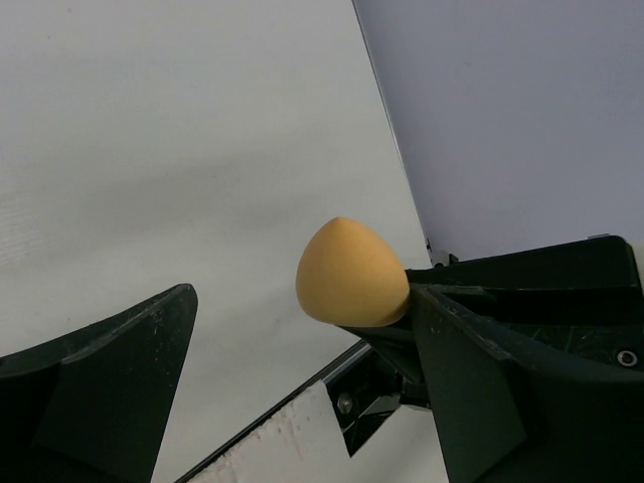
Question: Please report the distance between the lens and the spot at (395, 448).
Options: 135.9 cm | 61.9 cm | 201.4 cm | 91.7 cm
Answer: 61.9 cm

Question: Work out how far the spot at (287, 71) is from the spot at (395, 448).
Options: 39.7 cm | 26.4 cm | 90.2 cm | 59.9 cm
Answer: 59.9 cm

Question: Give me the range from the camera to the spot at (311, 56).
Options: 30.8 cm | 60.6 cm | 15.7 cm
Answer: 60.6 cm

